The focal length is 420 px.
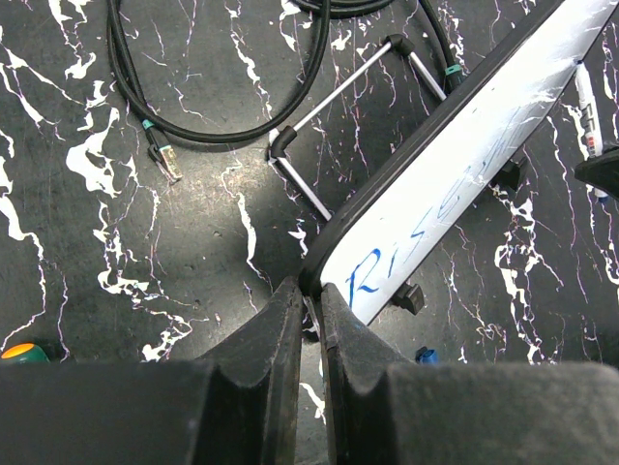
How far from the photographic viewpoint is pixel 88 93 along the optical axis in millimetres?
274

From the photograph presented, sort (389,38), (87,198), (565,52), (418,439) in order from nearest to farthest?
(418,439) < (565,52) < (87,198) < (389,38)

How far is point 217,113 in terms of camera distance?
30.0 cm

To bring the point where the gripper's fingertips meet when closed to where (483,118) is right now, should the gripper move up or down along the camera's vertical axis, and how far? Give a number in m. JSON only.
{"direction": "up", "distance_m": 0.065}

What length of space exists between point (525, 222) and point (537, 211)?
18 mm

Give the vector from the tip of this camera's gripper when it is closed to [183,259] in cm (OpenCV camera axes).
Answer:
(-8.8, -0.1, 14.3)

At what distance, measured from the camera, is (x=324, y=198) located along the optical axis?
1.071 feet

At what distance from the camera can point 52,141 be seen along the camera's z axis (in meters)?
0.27

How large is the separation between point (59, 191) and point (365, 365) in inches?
10.33

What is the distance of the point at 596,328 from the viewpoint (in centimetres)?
42.1

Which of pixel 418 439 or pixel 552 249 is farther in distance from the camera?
pixel 552 249

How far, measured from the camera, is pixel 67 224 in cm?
26.9

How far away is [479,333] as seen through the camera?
1.224ft

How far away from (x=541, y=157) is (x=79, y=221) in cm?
40.0

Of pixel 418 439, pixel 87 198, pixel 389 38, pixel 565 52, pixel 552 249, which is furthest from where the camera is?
pixel 552 249

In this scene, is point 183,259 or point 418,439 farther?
point 183,259

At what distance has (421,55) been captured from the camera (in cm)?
35.7

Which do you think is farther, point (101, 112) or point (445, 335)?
point (445, 335)

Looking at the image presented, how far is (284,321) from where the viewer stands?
0.10 m

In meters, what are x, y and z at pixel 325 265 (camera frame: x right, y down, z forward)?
(0.005, 0.010, 0.126)

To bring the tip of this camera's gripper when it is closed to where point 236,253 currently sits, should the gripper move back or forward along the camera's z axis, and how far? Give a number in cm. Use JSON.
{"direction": "forward", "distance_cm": 15.5}

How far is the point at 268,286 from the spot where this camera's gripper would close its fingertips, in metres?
0.17

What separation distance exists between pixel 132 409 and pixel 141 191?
0.28 metres

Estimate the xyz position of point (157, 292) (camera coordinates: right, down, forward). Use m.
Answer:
(-0.104, 0.041, 0.286)

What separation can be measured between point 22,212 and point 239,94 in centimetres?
16.1

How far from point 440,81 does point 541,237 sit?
17.8 cm

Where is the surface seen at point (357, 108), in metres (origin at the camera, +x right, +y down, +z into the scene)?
(0.039, -0.100, 0.337)
